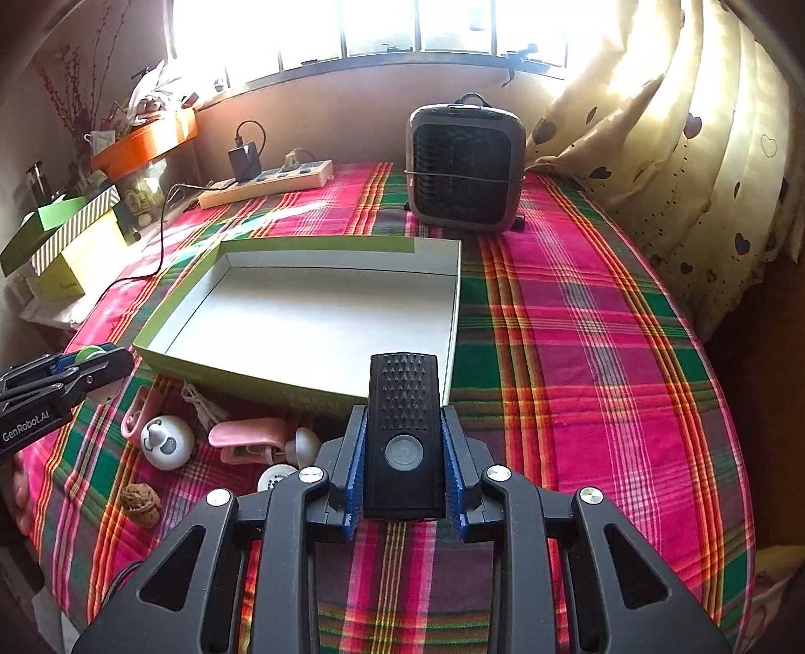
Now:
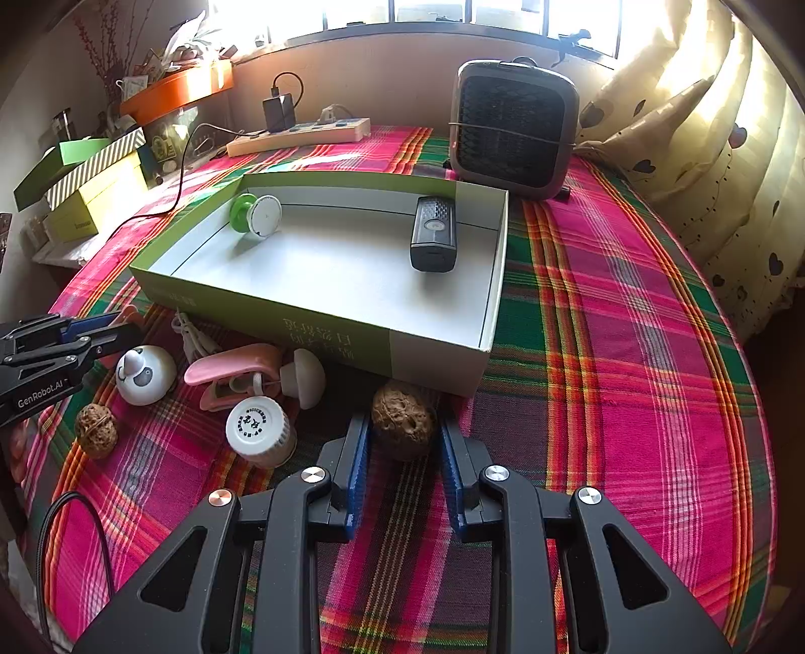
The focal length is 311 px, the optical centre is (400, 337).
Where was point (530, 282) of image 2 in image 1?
[485, 325]
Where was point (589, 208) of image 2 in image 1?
[544, 232]
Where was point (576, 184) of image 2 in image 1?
[531, 207]
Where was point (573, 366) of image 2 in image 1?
[526, 397]
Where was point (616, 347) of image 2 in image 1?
[566, 373]
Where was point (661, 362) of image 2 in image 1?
[611, 380]
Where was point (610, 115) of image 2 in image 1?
[563, 127]
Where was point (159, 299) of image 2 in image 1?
[165, 372]
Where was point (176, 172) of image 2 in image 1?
[153, 227]
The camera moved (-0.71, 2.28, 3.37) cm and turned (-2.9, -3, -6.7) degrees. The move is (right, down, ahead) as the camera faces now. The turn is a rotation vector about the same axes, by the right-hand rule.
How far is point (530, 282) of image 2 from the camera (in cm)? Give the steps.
In image 1: (485, 325)
Lens distortion: too large to triangulate
Estimated depth: about 18.3 cm
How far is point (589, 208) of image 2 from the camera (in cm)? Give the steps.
In image 1: (544, 232)
Lens distortion: too large to triangulate
Estimated depth: about 26.6 cm
